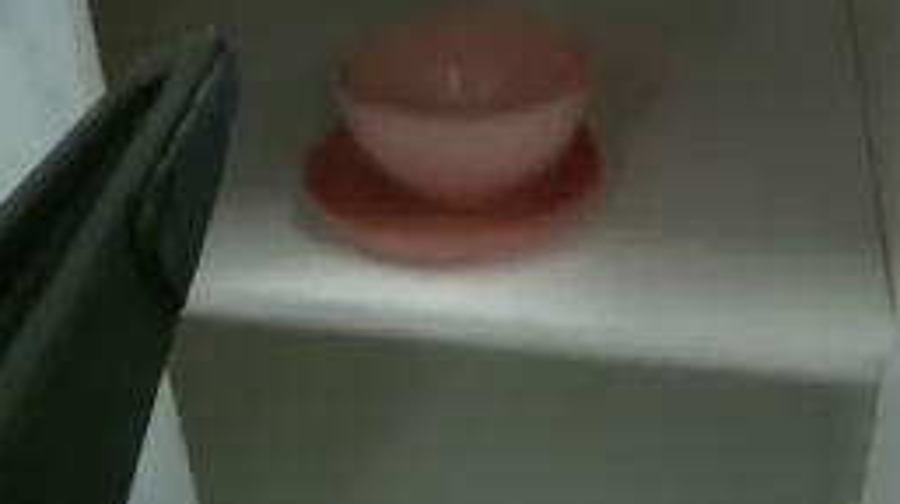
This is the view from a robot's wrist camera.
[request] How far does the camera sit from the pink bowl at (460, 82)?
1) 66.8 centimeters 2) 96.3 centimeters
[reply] 1) 66.8 centimeters
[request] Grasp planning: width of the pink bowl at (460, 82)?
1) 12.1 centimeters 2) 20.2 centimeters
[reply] 1) 12.1 centimeters
